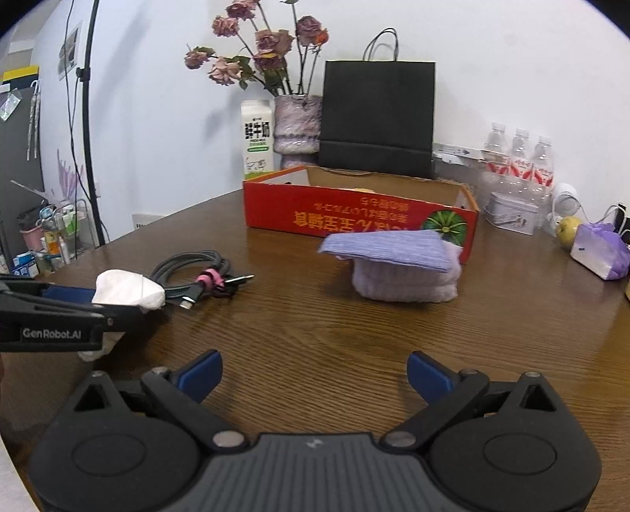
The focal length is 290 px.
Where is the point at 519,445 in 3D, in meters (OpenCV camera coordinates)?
(0.044, 0.035, 0.045)

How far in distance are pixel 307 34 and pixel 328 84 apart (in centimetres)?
13.6

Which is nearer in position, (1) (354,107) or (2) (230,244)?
(2) (230,244)

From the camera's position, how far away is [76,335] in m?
0.114

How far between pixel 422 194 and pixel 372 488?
56.7 cm

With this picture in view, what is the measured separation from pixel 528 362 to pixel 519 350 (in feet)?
0.053

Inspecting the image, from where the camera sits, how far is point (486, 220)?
1.820ft

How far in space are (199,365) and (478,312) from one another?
0.813 feet

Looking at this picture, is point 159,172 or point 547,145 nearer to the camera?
point 547,145

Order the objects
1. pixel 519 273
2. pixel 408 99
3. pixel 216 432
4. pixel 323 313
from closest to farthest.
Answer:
pixel 216 432
pixel 323 313
pixel 519 273
pixel 408 99

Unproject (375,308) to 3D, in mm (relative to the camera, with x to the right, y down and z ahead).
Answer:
(52, 22, 254)

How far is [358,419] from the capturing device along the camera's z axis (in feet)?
0.511

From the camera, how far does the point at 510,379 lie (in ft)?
0.567

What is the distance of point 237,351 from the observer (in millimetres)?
204

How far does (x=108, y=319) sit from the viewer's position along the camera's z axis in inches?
5.92

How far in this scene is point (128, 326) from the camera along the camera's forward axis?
172 mm

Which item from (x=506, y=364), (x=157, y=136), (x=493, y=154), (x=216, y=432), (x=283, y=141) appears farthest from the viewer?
(x=157, y=136)

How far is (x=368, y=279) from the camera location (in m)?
0.252

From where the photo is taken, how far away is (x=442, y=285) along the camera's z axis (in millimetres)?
244

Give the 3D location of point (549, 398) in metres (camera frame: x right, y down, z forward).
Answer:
(0.070, 0.034, 0.062)

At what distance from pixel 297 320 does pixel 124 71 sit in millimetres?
1435

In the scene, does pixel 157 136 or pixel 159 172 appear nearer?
pixel 157 136

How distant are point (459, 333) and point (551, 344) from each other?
0.100 metres
